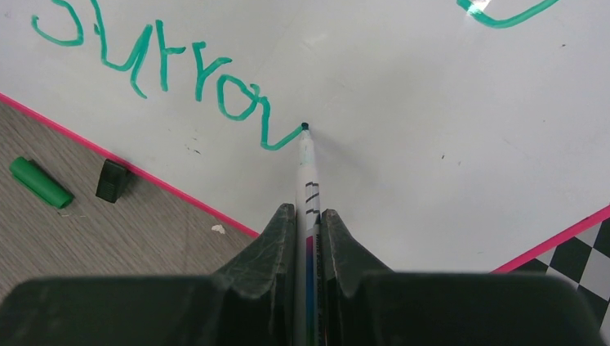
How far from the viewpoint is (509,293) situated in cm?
3.3

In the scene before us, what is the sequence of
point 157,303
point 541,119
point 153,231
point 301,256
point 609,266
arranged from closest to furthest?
1. point 157,303
2. point 301,256
3. point 541,119
4. point 153,231
5. point 609,266

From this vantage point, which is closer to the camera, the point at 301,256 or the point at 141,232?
the point at 301,256

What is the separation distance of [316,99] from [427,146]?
2.32 inches

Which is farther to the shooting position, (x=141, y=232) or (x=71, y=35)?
(x=141, y=232)

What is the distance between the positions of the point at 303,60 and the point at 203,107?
0.064m

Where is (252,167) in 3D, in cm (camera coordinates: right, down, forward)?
(-3.1, -0.3, 20.9)

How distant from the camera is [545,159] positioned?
0.159m

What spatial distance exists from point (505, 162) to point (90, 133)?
243 mm

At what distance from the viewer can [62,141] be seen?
254mm

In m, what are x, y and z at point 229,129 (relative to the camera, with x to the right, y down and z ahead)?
(-0.042, -0.024, 0.198)

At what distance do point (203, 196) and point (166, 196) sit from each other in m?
0.045

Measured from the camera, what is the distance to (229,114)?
19.1cm

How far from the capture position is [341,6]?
0.143m

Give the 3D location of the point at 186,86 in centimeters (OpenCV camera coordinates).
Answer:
(-6.2, -4.6, 18.8)

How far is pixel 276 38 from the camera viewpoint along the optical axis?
15.9 centimetres

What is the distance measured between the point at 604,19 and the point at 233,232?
24.2 centimetres

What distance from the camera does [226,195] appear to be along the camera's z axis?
0.230 metres

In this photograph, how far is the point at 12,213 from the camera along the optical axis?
24.5 cm

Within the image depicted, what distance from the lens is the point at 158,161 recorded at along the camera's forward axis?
0.228 metres

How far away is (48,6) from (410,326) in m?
0.226

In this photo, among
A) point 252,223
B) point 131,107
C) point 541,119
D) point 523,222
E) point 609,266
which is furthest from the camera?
point 609,266

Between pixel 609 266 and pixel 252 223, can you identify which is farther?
pixel 609 266
